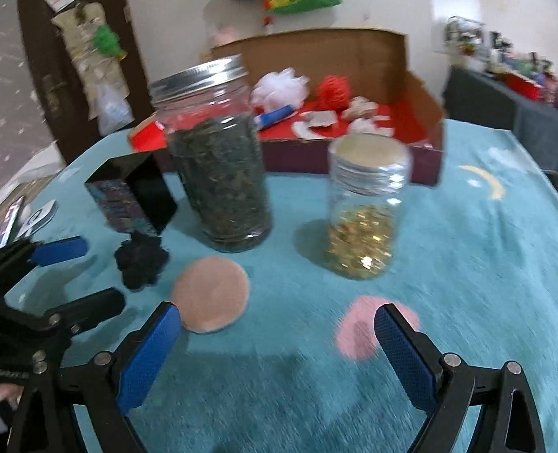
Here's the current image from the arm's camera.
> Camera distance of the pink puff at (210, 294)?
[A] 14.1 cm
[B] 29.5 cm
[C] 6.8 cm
A
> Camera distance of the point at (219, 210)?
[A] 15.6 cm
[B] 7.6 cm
A
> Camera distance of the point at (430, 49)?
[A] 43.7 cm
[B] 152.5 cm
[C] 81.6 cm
C
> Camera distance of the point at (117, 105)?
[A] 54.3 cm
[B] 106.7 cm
B
